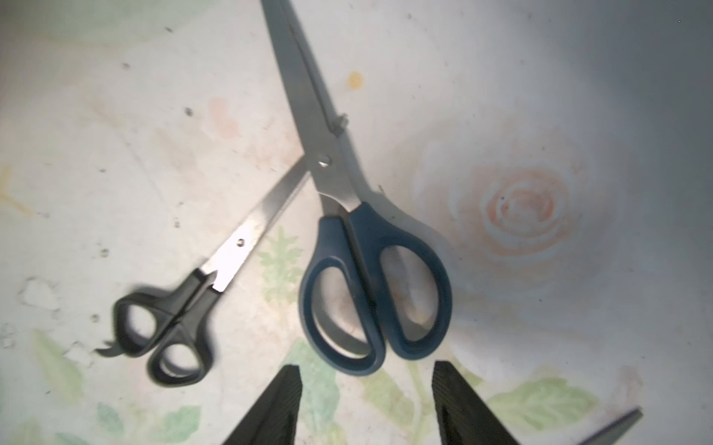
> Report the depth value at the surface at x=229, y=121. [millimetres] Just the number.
110
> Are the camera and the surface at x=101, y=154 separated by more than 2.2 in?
Yes.
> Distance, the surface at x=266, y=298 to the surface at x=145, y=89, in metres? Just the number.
0.103
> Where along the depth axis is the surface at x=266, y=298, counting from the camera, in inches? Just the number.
4.9
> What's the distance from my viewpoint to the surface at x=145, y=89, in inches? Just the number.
4.3
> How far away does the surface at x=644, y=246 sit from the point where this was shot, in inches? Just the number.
4.3
